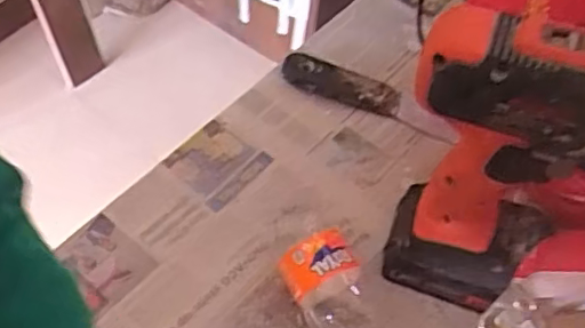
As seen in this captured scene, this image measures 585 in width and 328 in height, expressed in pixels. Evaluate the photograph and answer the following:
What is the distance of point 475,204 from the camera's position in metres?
0.439

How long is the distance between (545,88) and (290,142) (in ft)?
0.863

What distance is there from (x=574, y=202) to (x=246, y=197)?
23.2 centimetres

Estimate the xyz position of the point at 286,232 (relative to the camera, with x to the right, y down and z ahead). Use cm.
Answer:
(-0.5, 5.1, 50.1)

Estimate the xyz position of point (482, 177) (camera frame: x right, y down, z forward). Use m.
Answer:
(0.111, 0.009, 0.418)

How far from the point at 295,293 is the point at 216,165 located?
137mm

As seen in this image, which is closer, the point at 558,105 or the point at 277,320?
the point at 558,105

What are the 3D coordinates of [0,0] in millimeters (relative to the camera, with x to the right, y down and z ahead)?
(-606, -340, 1373)

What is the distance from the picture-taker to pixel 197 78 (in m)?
1.587

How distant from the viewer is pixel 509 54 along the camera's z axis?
0.339m

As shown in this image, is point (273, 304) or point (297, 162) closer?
point (273, 304)

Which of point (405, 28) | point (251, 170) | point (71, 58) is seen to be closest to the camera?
point (251, 170)

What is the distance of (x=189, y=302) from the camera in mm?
486

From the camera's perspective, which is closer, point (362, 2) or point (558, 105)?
point (558, 105)

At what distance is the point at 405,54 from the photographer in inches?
24.58

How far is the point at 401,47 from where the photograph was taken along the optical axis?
624 millimetres

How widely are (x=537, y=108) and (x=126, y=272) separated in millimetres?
308

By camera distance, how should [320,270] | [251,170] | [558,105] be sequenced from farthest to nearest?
[251,170], [320,270], [558,105]

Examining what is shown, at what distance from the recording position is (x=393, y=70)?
63.5 centimetres

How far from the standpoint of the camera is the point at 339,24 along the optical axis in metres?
0.648

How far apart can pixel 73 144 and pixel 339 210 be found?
113.2 cm

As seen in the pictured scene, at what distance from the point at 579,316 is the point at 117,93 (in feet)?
4.289

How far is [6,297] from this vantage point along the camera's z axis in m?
0.241
